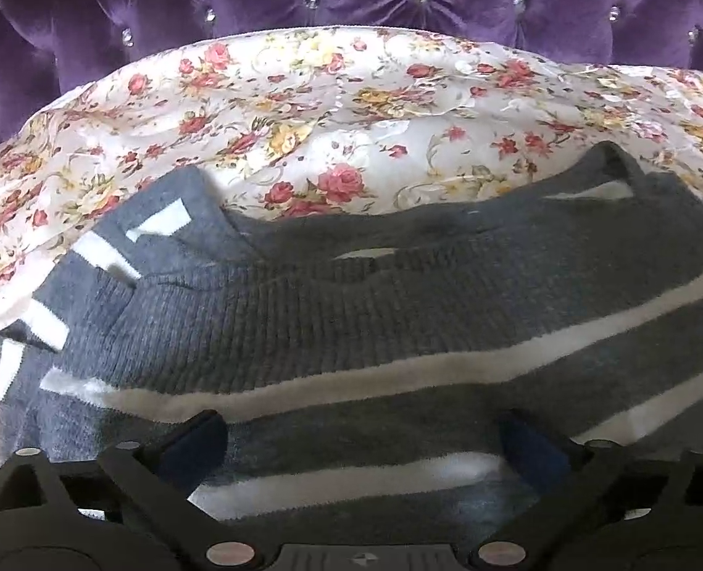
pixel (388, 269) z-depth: 0.182 m.
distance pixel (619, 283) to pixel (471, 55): 0.249 m.
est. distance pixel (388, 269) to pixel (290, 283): 0.039 m.
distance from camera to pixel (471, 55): 0.332 m.
